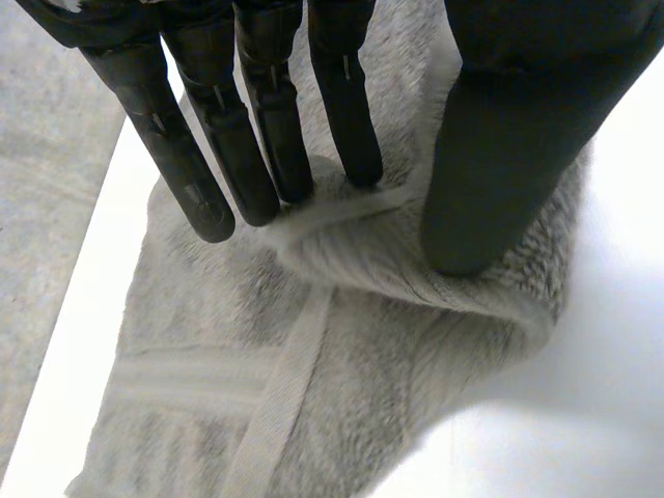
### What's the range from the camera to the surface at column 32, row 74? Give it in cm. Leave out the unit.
53.4

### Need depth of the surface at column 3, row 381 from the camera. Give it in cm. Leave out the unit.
46.5

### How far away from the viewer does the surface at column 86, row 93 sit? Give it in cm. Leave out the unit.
58.0

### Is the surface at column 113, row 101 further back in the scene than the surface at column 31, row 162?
yes

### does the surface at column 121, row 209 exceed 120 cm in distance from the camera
no

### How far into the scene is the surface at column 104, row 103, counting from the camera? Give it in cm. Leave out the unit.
59.6

